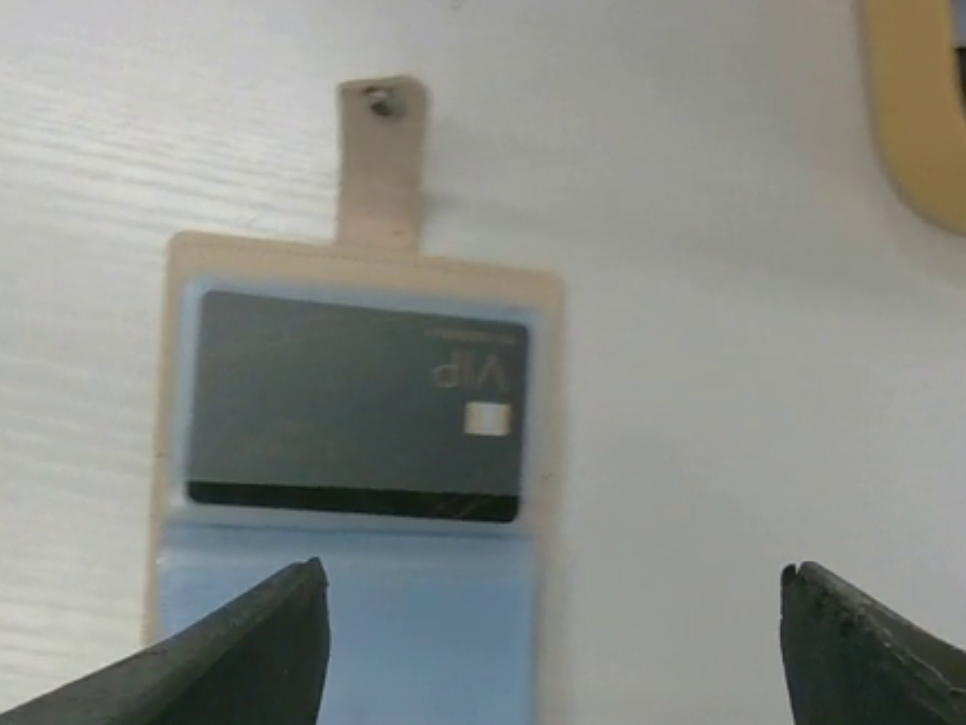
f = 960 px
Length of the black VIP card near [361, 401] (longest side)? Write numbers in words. Nine centimetres
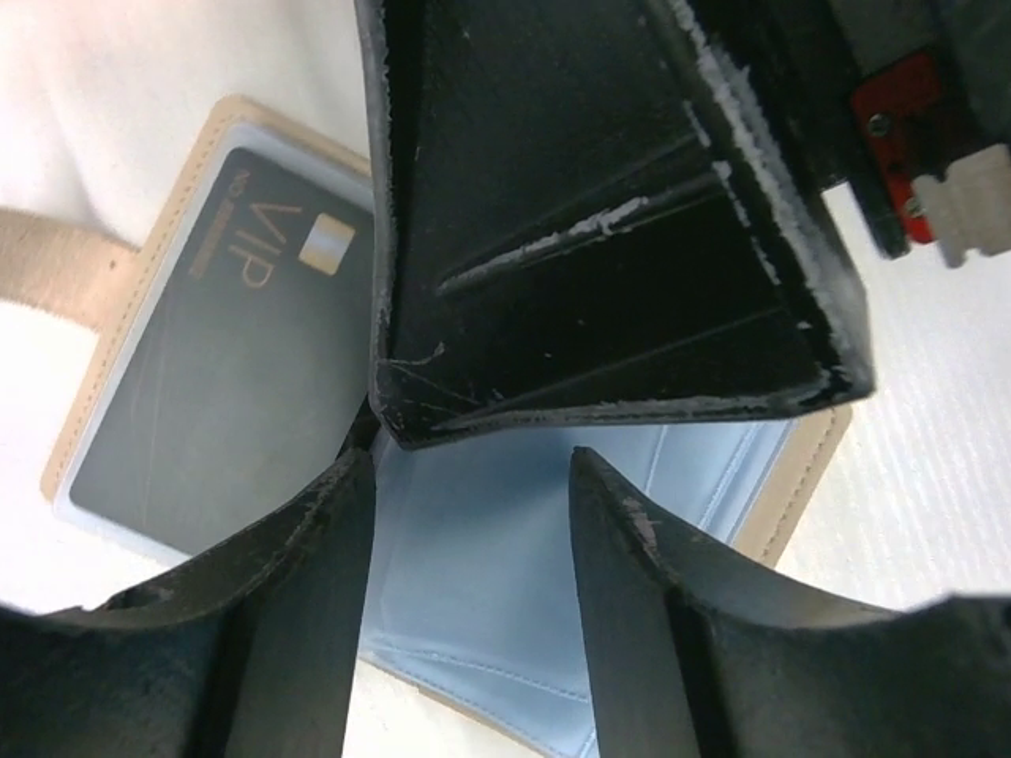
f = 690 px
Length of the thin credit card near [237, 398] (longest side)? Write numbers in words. Nine centimetres
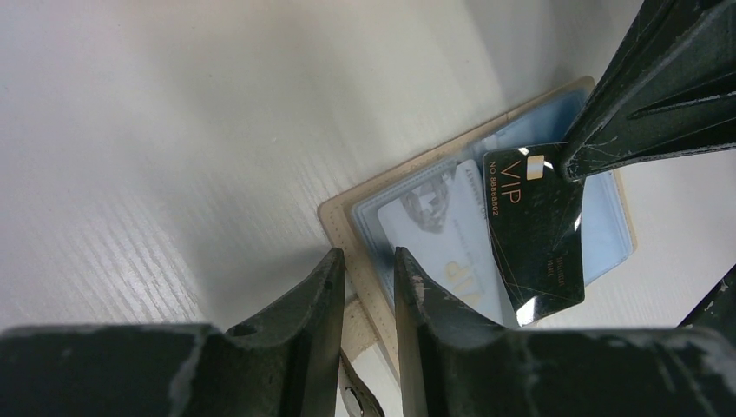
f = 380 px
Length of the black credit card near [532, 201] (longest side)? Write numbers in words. Eight centimetres
